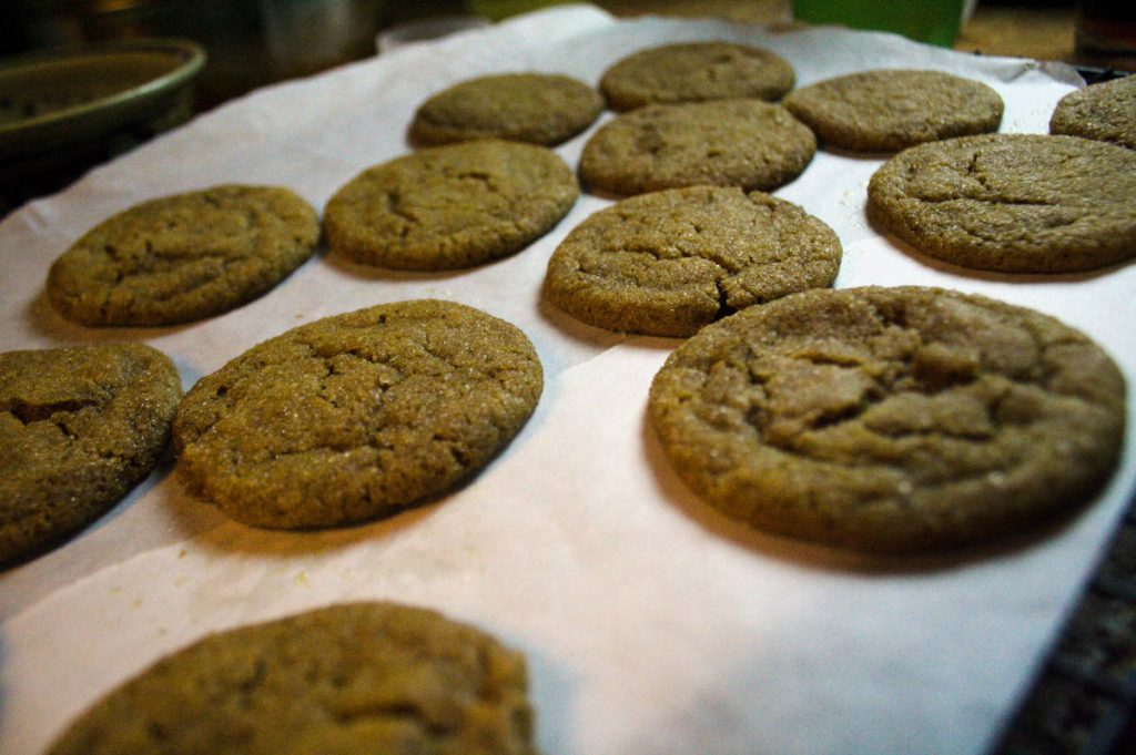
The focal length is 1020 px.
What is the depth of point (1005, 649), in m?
0.133
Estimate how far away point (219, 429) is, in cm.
18.4
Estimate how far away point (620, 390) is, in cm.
18.8
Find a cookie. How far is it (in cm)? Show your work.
Pixel: (891, 417)
Edges: (649, 414), (1123, 420)
Apparent size = sqrt((1123 - 649)^2 + (420 - 414)^2) = 474 px
Real size: about 7.4 cm
Distance = focal length * real size / apparent size = 1020 * 7.4 / 474 = 15.9 cm
